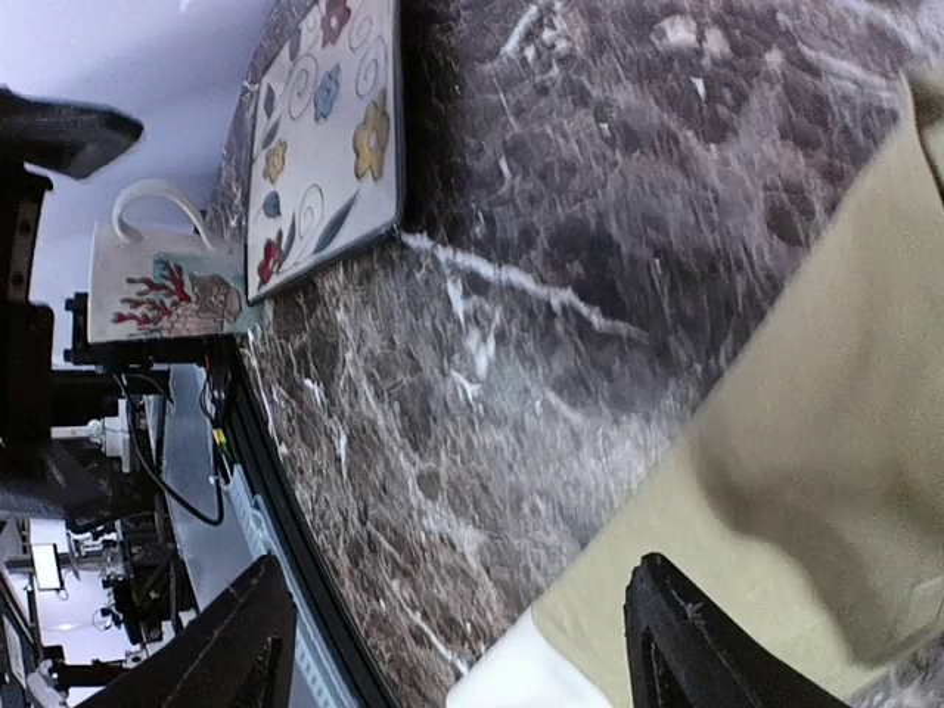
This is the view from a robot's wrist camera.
In the wrist view, the vertical jog that puts the tool tip in line with the cloth at column 794, row 500 is 0.5 inches up.
The left/right displacement of the cloth at column 794, row 500 relative to the tool tip is 3.1 inches right.
In the gripper's forward direction, the gap from the tips to the cloth at column 794, row 500 measures 0.5 inches.
